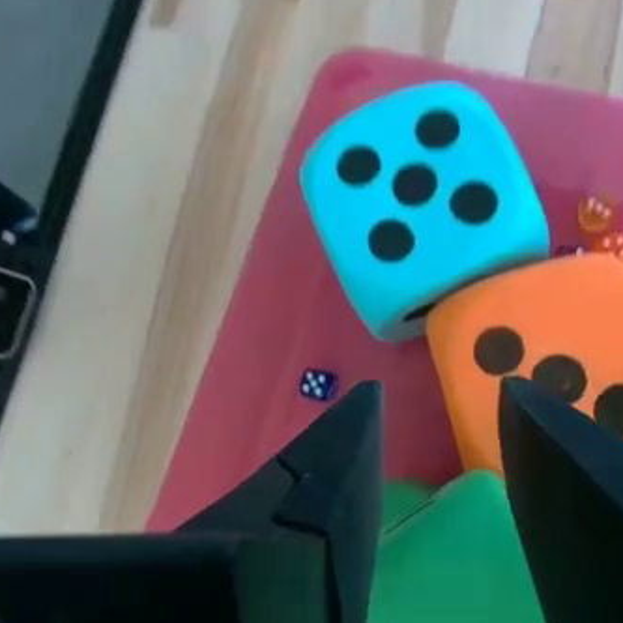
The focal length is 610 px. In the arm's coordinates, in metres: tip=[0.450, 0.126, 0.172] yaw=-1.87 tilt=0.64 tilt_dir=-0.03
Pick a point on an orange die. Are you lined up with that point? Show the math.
Orange die: pixel (558, 322)
Going straight down, the gripper lands at: (485, 441)
Offset right in the picture ≈ 0.026 m
Offset up in the picture ≈ 0.039 m
Picture right, in the arm's axes = (cos(yaw), sin(yaw)) = (cos(-1.87), sin(-1.87)) = (-0.295, -0.956)
Picture up, in the arm's axes = (-sin(yaw), cos(yaw)) = (0.956, -0.295)
Move = offset right × picture right + offset up × picture up = 0.026 × (-0.295, -0.956) + 0.039 × (0.956, -0.295) = (0.030, -0.036) m
Goal = tip + move = (0.450, 0.126) + (0.030, -0.036) = (0.480, 0.090) m
Distance to move = √(0.030² + (-0.036)²) = 0.047 m
Lined up (within 0.02 m)? 0.047 ≥ 0.02, so no
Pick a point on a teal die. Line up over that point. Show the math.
Teal die: pixel (421, 197)
Going straight down, the gripper lands at: (485, 441)
Offset right in the picture ≈ -0.020 m
Offset up in the picture ≈ 0.087 m
Picture right, in the arm's axes = (cos(yaw), sin(yaw)) = (cos(-1.87), sin(-1.87)) = (-0.295, -0.956)
Picture up, in the arm's axes = (-sin(yaw), cos(yaw)) = (0.956, -0.295)
Move = offset right × picture right + offset up × picture up = -0.020 × (-0.295, -0.956) + 0.087 × (0.956, -0.295) = (0.089, -0.007) m
Goal = tip + move = (0.450, 0.126) + (0.089, -0.007) = (0.539, 0.119) m
Distance to move = √(0.089² + (-0.007)²) = 0.089 m
Lined up before moving (within 0.02 m)? 0.089 ≥ 0.02, so no
